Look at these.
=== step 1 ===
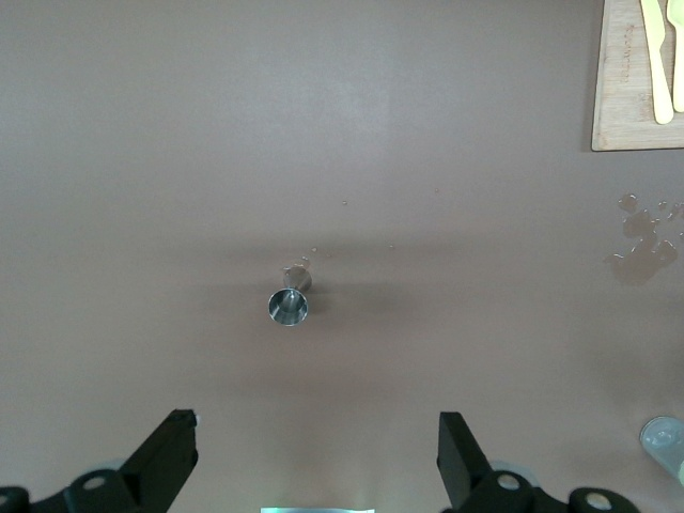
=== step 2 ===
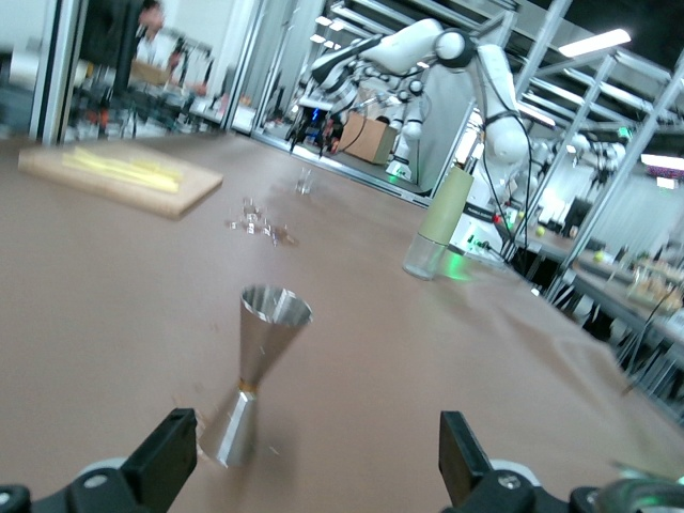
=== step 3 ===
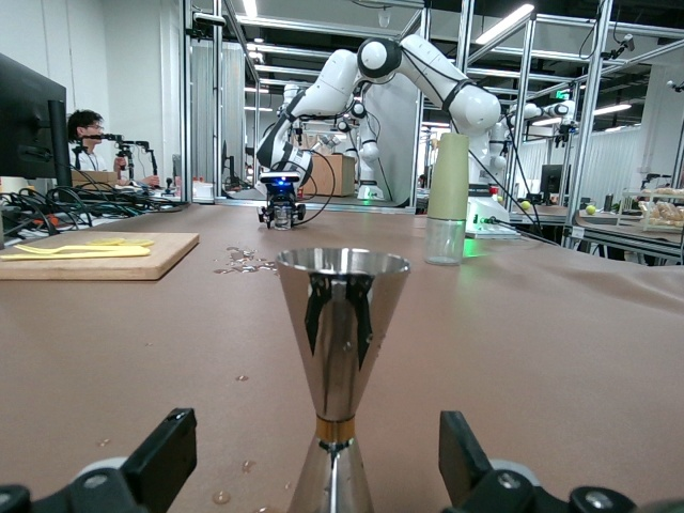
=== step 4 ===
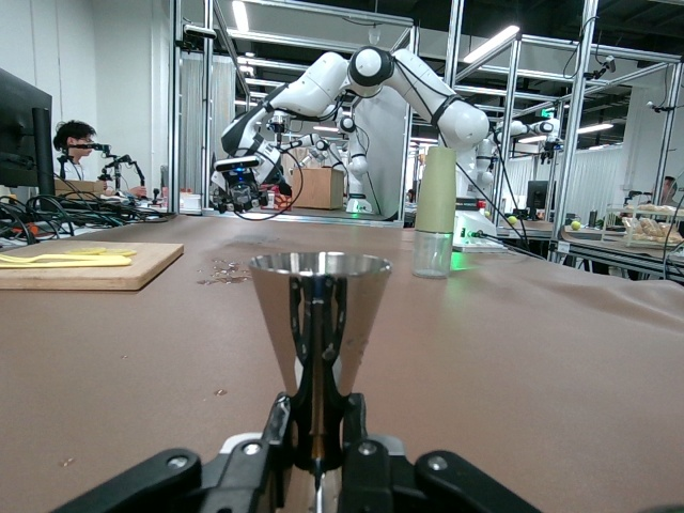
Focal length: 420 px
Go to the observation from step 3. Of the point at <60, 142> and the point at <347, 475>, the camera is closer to the point at <347, 475>.
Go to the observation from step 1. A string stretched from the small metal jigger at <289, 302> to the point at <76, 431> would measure 0.454 metres.
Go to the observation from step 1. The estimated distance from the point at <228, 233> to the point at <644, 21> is 0.602 metres.
